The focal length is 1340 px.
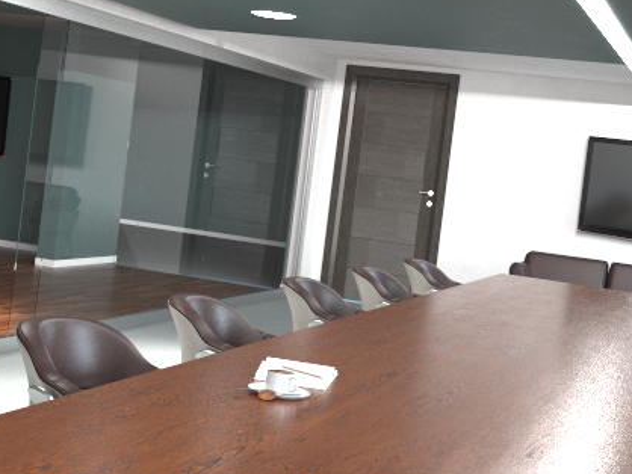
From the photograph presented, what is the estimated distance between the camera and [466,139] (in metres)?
11.9

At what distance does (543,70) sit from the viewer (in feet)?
36.4

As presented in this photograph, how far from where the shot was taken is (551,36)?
23.1ft

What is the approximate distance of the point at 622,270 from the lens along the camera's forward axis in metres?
10.8

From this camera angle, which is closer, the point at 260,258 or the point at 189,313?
the point at 189,313

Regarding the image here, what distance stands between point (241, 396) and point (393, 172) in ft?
30.2

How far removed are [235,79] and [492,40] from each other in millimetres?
2996

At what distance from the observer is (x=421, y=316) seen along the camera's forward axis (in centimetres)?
529

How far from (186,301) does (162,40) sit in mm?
4527

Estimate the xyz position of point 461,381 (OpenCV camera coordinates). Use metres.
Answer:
(0.40, 0.40, 3.77)

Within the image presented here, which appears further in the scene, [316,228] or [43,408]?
[316,228]

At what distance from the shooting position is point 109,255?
8383 millimetres

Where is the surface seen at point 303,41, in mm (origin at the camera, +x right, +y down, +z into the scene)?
(-106, -1590, 10876)

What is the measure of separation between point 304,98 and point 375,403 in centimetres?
869

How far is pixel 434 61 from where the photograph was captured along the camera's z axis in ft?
37.3

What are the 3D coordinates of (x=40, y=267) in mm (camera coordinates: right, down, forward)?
(-1567, 179, 7528)

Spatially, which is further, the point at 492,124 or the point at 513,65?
the point at 492,124

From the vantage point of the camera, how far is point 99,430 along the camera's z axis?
2532 mm

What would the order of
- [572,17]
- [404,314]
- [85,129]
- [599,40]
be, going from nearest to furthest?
[404,314]
[572,17]
[599,40]
[85,129]

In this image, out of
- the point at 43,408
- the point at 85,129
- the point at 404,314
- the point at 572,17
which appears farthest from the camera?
the point at 85,129

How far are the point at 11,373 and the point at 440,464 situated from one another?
4.41 metres

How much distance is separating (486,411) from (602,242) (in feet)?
28.0

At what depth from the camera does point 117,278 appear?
28.0ft
